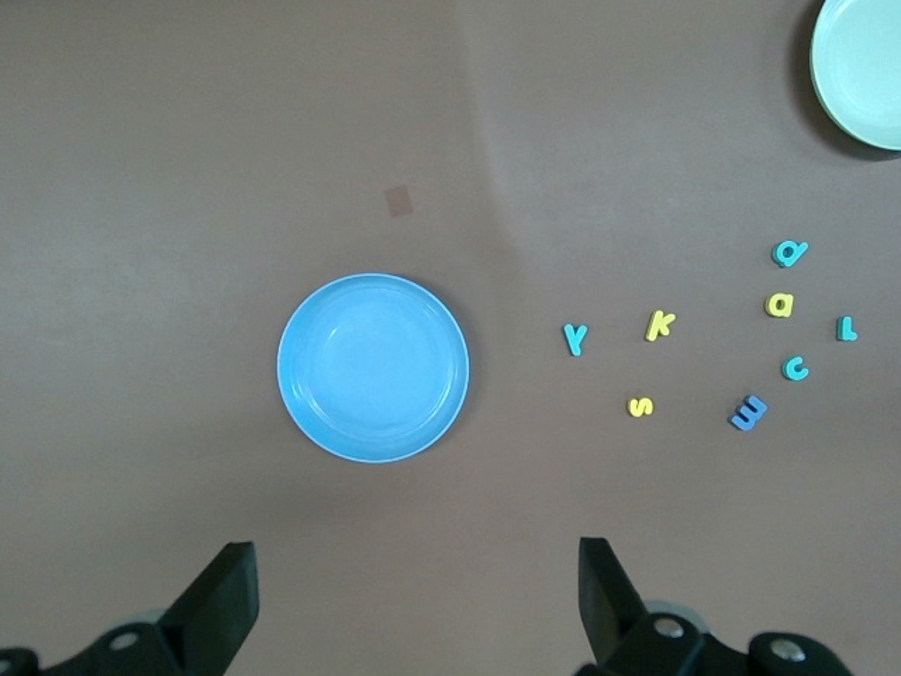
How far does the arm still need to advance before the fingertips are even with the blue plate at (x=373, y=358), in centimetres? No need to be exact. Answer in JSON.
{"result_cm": 42}
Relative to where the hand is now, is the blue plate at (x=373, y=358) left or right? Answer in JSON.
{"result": "left"}
